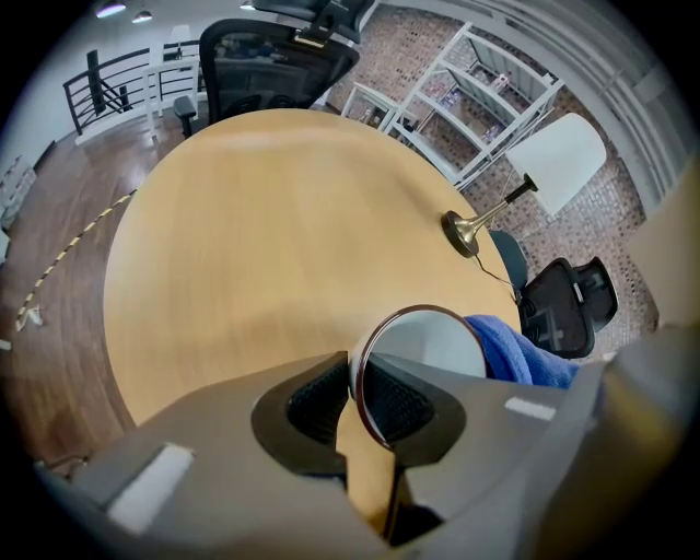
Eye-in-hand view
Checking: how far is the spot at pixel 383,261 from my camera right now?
The depth of the spot at pixel 383,261 is 22.7cm.
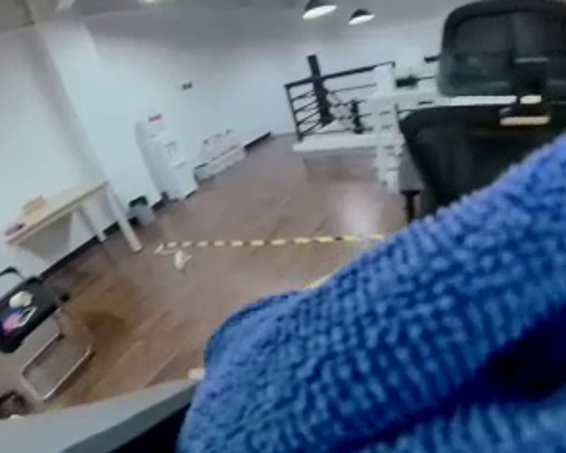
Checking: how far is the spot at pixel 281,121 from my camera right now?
The depth of the spot at pixel 281,121 is 576.1cm.
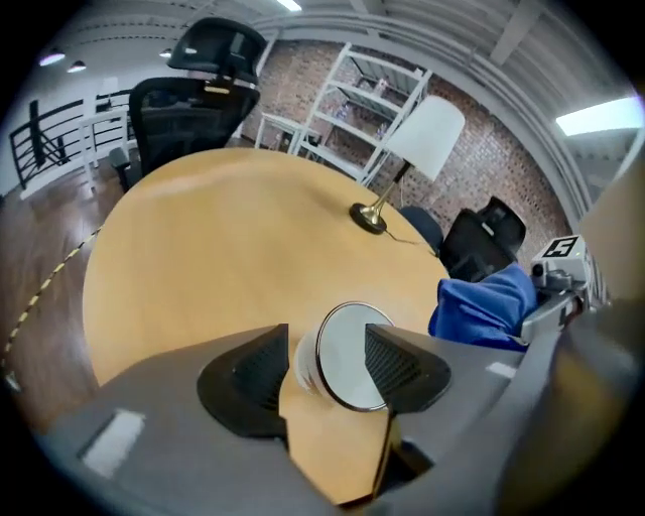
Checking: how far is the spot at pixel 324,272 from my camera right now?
The depth of the spot at pixel 324,272 is 25.8cm.
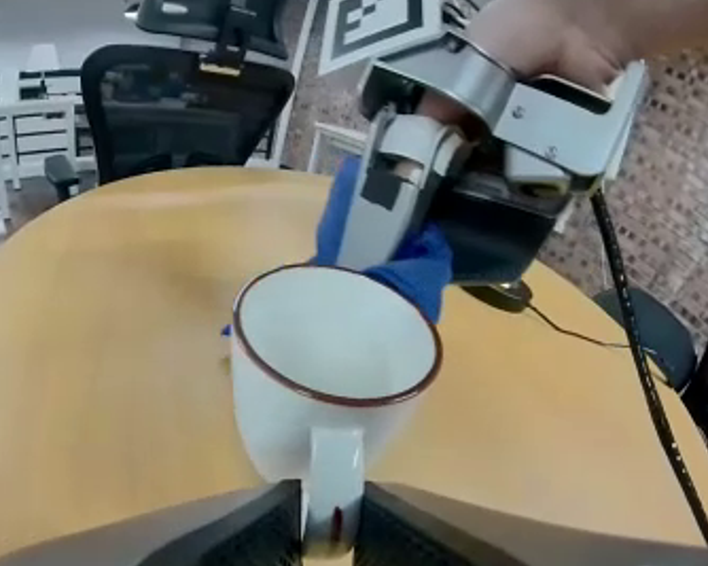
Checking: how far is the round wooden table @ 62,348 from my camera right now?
The depth of the round wooden table @ 62,348 is 16.3cm.
